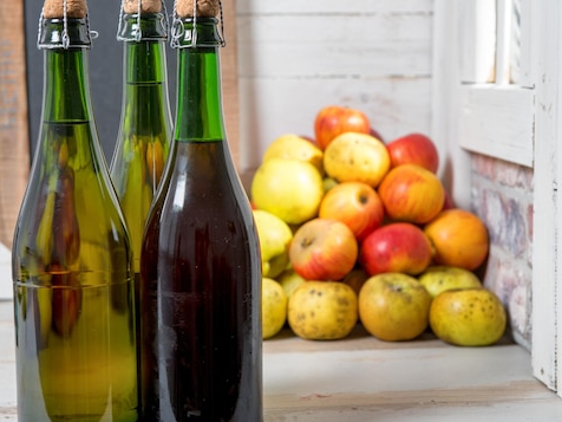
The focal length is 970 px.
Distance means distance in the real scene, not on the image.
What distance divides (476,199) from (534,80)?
33cm

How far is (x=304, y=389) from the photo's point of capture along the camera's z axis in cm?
104

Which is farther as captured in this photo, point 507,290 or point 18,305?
point 507,290

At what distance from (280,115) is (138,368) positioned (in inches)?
31.1

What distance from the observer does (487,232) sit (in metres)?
1.37

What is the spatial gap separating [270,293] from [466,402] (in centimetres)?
35

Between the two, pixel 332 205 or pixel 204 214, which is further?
pixel 332 205

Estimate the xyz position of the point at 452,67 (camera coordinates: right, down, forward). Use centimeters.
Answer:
(26, -21, 147)

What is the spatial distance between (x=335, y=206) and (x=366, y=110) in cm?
28

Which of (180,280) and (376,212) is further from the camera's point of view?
(376,212)

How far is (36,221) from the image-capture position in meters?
0.79

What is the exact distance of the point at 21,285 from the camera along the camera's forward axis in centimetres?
78

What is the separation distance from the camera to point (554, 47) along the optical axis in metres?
1.02

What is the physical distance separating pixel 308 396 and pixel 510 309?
371 millimetres

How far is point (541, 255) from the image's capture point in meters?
1.07

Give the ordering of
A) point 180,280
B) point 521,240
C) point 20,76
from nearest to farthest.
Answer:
1. point 180,280
2. point 521,240
3. point 20,76

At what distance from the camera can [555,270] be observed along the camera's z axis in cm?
103

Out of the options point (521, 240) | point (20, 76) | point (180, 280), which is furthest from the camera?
point (20, 76)

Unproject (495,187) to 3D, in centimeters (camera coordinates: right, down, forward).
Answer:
(29, -3, 133)

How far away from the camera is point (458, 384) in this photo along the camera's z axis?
1061 mm

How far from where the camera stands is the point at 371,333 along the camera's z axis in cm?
130

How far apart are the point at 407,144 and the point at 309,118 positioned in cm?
18

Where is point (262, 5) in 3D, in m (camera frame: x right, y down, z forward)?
(-0.03, -0.32, 1.52)
